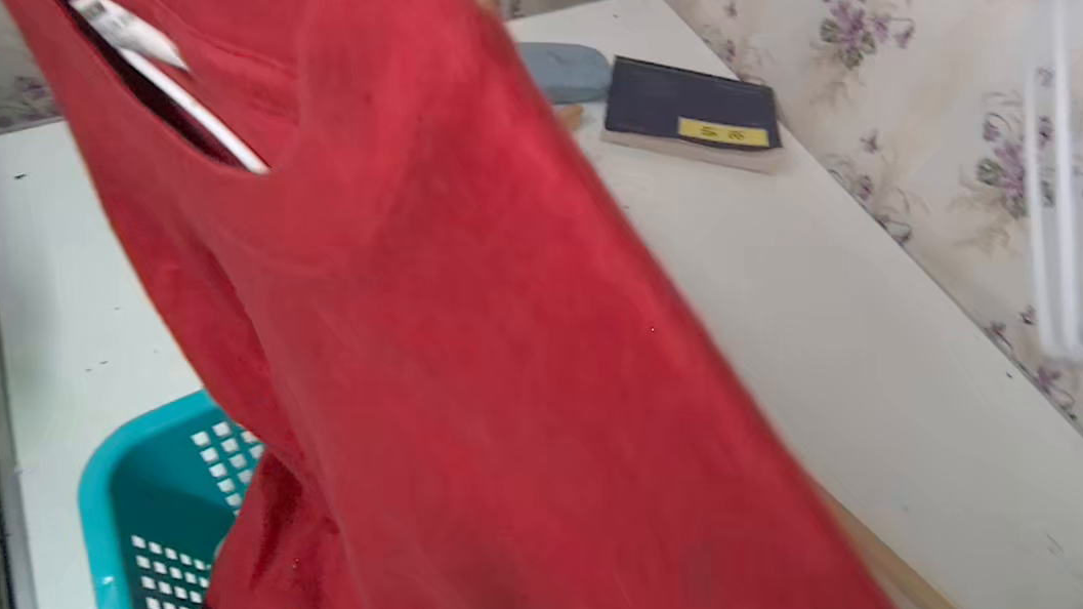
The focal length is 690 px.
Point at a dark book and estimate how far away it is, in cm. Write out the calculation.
Pixel: (670, 110)
Endpoints: (608, 97), (779, 131)
Size in the image = sqrt((779 - 608)**2 + (131 - 97)**2) = 174 px
Actual size ~ 18.4 cm
Distance = focal length * actual size / size in the image = 690 * 18.4 / 174 = 73.0 cm
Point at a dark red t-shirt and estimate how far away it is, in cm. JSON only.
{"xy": [418, 273], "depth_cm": 9.1}
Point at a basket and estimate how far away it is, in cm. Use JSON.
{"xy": [165, 482], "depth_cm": 37.1}
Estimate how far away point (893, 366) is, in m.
0.593
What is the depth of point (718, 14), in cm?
83.4
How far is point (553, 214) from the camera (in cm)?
7.8
